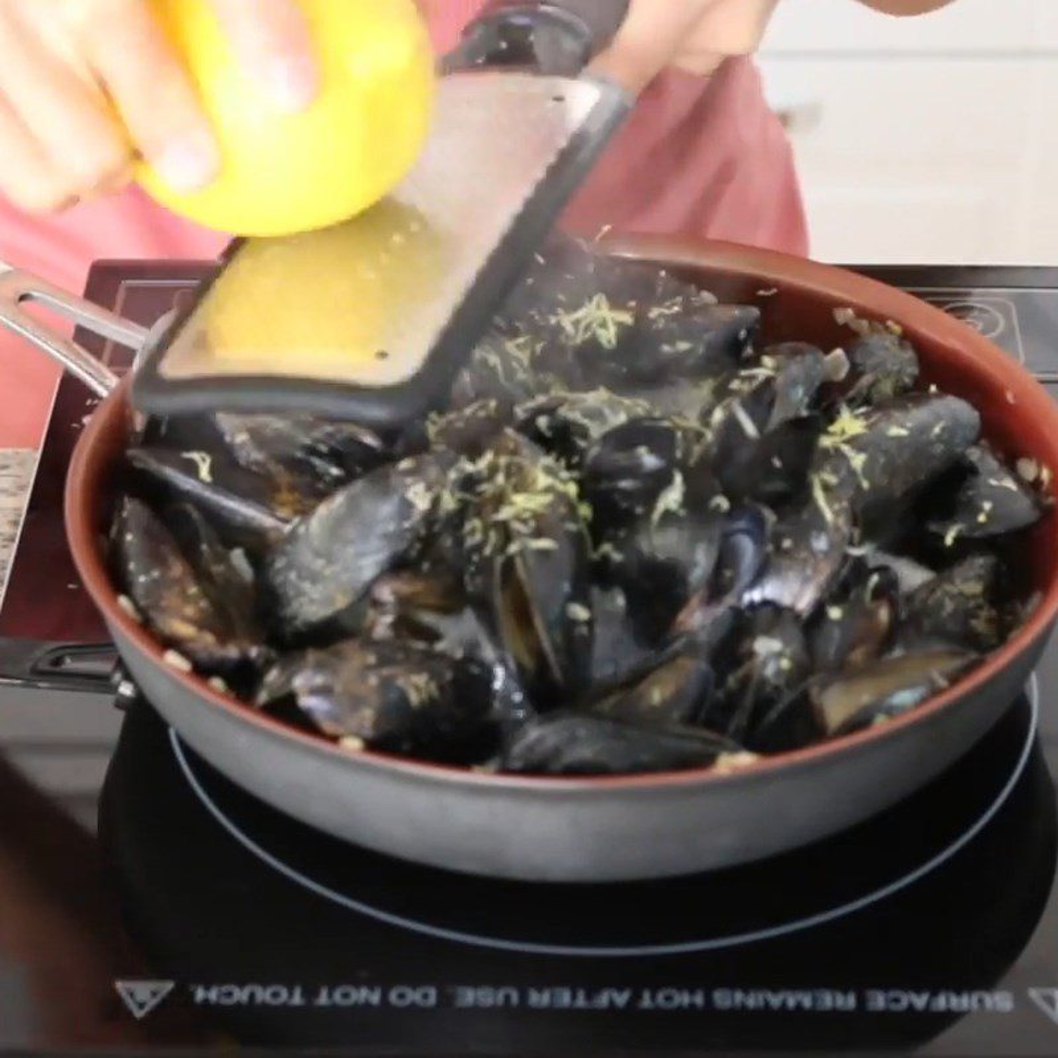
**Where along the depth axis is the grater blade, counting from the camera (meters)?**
0.606

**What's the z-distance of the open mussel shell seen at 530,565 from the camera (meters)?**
0.574

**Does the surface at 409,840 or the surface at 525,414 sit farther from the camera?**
surface at 525,414

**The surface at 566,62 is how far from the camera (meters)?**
0.672

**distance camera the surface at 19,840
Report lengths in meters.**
0.594

